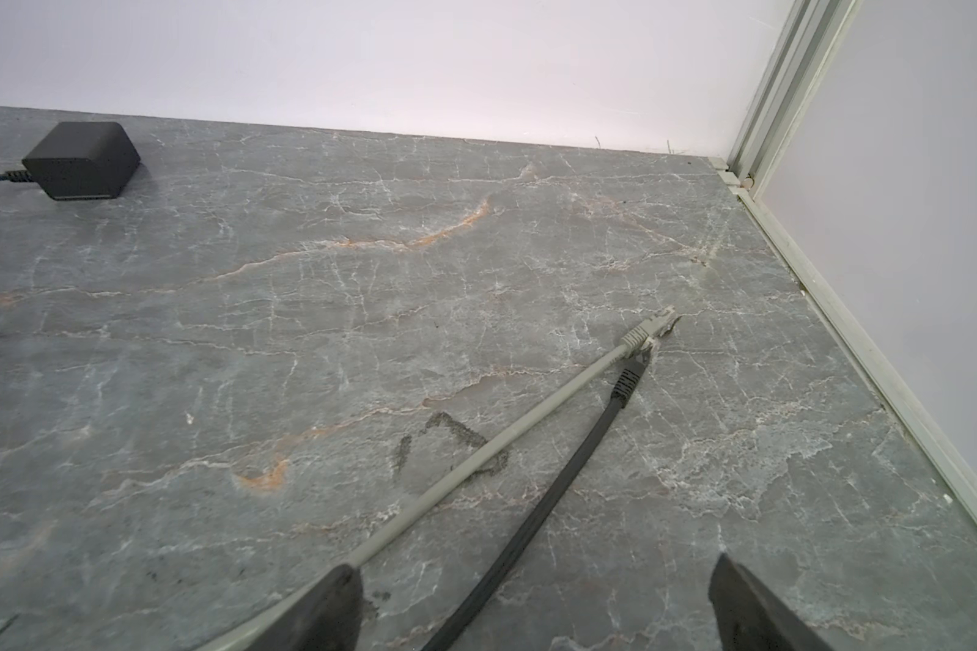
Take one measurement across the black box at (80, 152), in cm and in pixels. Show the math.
Actual span ~ 5.0 cm
Edges: (79, 121), (82, 198)
Apparent span = sqrt((82 - 79)**2 + (198 - 121)**2) = 77 px
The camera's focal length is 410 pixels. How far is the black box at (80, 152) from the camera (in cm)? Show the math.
Distance from the camera = focal length * actual span / apparent span = 410 * 5.0 / 77 = 26.6 cm
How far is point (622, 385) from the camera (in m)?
0.209
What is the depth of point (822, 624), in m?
0.157
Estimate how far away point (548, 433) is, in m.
0.195
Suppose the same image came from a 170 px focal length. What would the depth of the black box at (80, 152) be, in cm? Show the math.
Distance from the camera = focal length * actual span / apparent span = 170 * 5.0 / 77 = 11.0 cm
